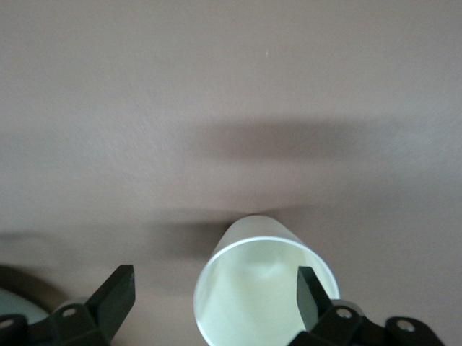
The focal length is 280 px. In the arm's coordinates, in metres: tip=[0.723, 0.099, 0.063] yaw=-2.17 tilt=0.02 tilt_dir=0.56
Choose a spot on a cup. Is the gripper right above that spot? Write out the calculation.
Cup: pixel (246, 306)
Spot straight below the gripper: (218, 268)
Error right in the picture ≈ 0.018 m
Error up in the picture ≈ -0.029 m
Picture right, in the arm's axes = (cos(yaw), sin(yaw)) = (cos(-2.17), sin(-2.17)) = (-0.564, -0.826)
Picture up, in the arm's axes = (-sin(yaw), cos(yaw)) = (0.826, -0.564)
Move = error right · picture right + error up · picture up = 0.018 · (-0.564, -0.826) + (-0.029) · (0.826, -0.564) = (-0.034, 0.001) m
New position = tip + move = (0.723, 0.099) + (-0.034, 0.001) = (0.689, 0.100) m
Length of the move = √((-0.034)² + 0.001²) = 0.034 m
Lined up (within 0.02 m)? 0.034 ≥ 0.02, so no
